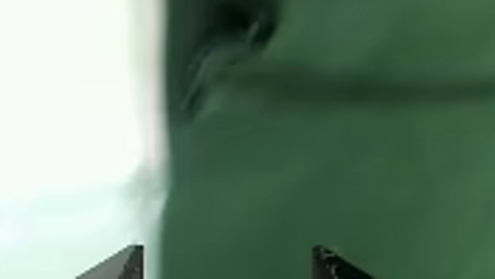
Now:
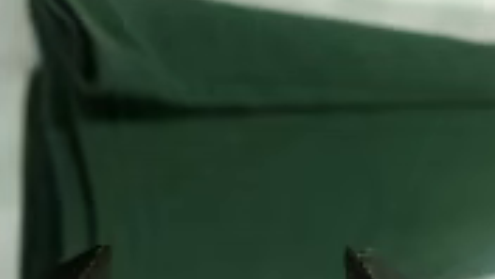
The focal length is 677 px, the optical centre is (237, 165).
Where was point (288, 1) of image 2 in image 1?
out of view
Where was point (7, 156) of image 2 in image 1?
out of view
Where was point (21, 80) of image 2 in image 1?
out of view
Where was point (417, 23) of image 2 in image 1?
out of view
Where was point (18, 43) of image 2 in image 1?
out of view
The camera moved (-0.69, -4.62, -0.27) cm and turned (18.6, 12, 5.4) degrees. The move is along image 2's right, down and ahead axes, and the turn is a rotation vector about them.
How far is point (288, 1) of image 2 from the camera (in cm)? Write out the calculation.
Match in image 1: out of view, so can't triangulate
Depth ≈ 28.3 cm
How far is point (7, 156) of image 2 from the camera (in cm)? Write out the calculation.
Match in image 1: out of view, so can't triangulate
Depth ≈ 22.1 cm
